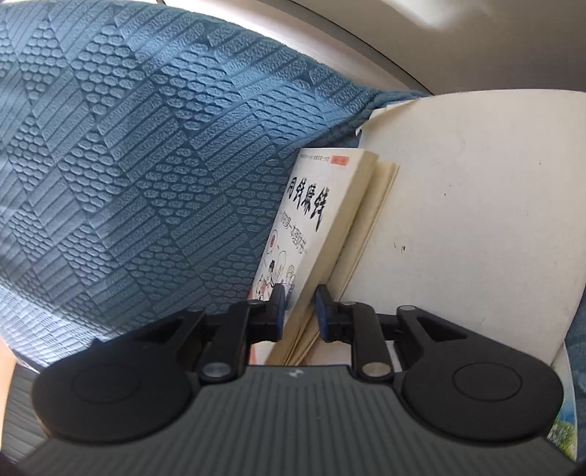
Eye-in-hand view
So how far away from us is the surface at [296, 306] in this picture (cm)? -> 13.8 cm
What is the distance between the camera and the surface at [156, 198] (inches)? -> 8.2 in
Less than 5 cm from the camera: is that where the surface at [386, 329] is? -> nope
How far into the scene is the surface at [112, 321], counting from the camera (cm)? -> 25.5 cm
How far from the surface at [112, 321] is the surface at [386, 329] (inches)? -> 12.2 in
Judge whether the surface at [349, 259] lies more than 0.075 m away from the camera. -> yep
